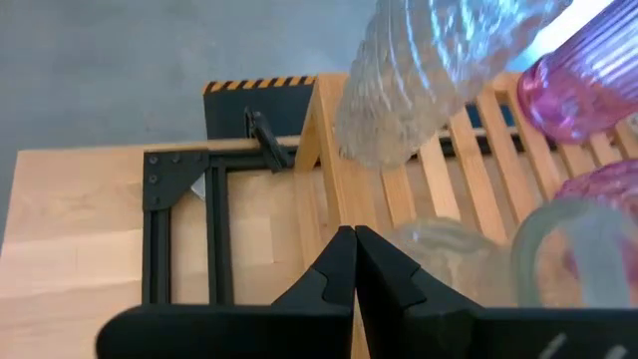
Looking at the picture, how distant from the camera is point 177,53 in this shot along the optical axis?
136.2 centimetres

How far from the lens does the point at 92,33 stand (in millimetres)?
1327

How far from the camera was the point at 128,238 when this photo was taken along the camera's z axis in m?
0.302

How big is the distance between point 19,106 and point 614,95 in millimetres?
1634

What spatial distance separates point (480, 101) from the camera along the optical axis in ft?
0.731

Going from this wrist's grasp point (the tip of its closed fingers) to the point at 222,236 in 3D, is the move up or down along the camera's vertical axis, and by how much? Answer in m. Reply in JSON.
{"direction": "down", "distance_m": 0.033}

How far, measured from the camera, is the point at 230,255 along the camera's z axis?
0.312 m

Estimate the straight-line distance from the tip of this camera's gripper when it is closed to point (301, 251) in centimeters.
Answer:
23.0

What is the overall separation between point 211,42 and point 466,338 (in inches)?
62.63

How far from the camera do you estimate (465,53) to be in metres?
0.109

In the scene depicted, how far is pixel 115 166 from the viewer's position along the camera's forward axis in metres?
0.322

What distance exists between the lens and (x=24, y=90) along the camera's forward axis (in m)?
1.196

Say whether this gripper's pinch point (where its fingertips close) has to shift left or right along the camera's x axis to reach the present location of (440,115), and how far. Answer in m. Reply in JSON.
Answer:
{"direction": "right", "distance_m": 0.041}

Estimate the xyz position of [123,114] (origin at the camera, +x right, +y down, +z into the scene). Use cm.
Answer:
(-76.3, -26.4, 123.0)

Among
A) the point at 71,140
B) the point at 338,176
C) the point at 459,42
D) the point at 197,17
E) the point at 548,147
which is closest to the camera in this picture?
the point at 459,42

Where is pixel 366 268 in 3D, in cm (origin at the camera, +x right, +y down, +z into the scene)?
(1.2, 2.2, 8.4)

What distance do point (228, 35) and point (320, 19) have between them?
0.450 metres

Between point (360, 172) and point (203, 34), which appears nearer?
point (360, 172)

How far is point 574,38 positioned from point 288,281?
0.293 m

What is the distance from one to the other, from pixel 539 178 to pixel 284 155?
8.86 inches

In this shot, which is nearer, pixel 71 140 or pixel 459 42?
pixel 459 42

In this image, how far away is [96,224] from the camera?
0.302 metres

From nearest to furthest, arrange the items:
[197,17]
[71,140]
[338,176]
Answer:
[338,176] < [71,140] < [197,17]

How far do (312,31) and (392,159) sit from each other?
1.528 meters

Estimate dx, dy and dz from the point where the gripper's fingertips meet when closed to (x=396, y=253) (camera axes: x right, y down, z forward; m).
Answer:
(0.009, -0.001, -0.028)

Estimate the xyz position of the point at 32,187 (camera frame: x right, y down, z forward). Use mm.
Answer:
(-276, 5, 305)

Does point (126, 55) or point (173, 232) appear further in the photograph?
point (126, 55)
